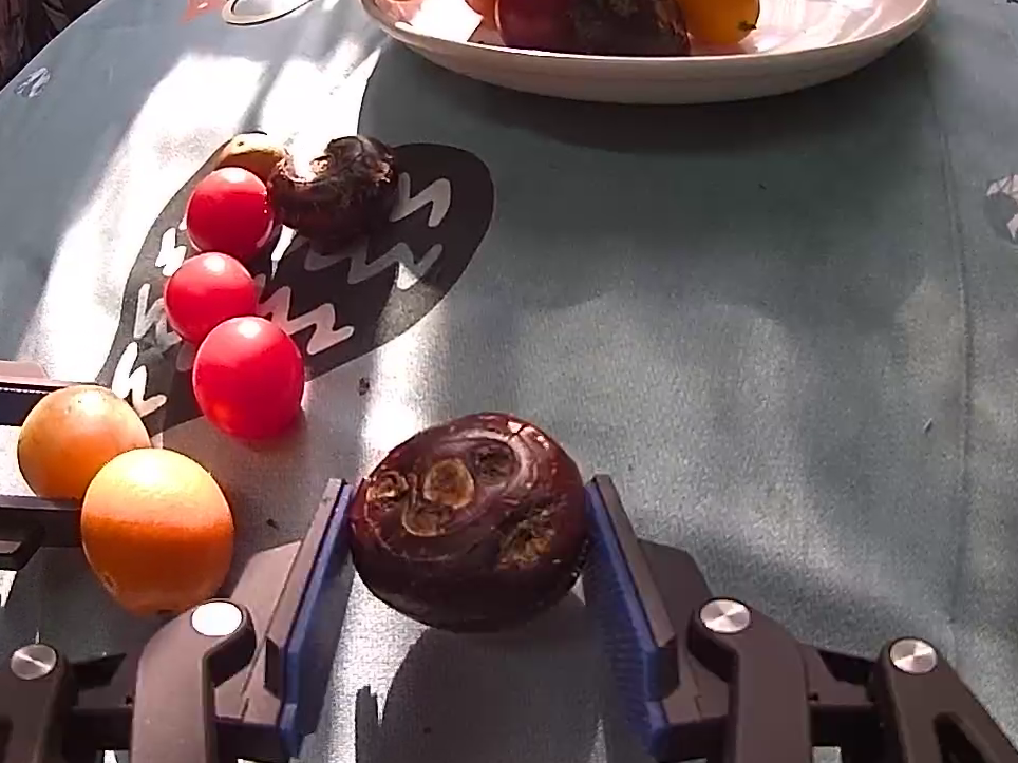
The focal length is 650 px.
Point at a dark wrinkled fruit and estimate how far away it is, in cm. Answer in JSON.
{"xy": [470, 521], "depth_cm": 10.2}
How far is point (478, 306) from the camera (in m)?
0.174
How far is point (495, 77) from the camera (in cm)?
20.3
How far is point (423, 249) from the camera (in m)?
0.193
